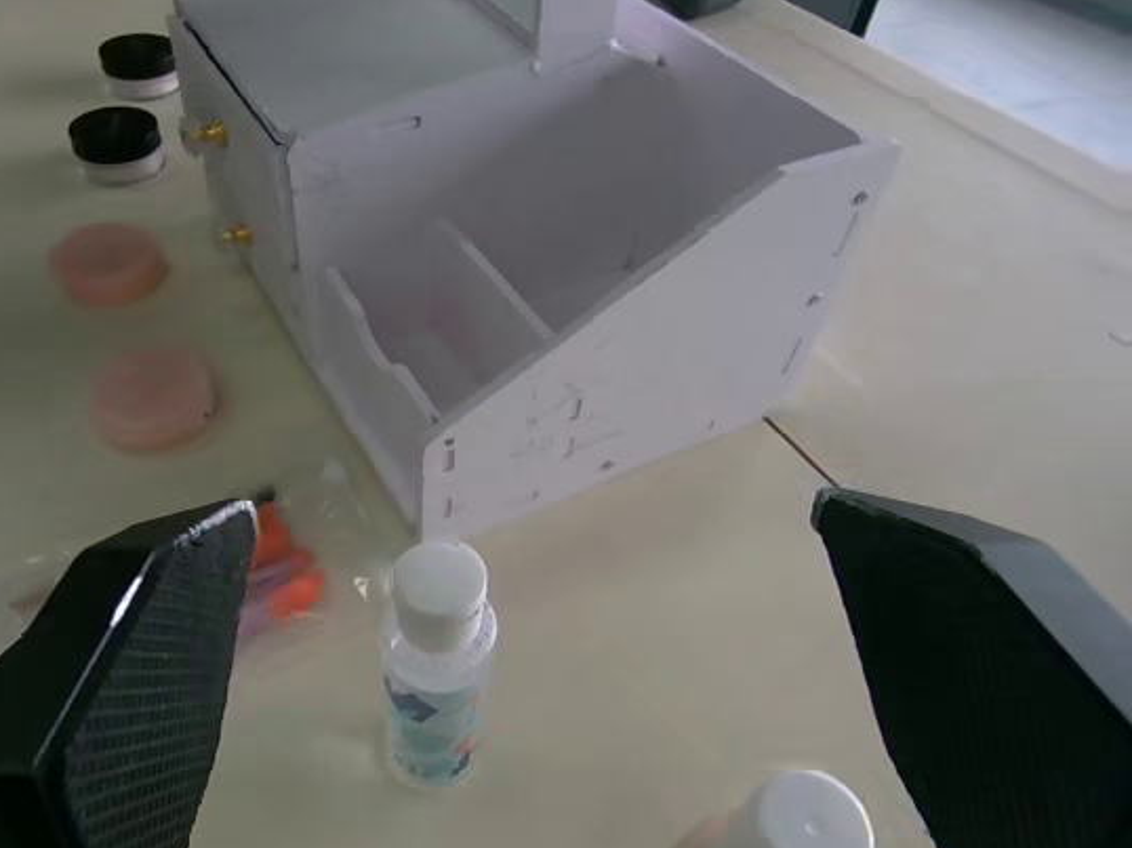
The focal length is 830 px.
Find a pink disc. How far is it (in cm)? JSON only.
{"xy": [156, 392], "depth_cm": 36.6}
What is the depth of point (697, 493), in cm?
35.5
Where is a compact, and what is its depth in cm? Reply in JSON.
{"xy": [114, 139], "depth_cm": 48.2}
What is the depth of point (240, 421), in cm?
36.6
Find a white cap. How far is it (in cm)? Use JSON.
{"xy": [798, 846], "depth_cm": 15.9}
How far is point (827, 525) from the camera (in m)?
0.099
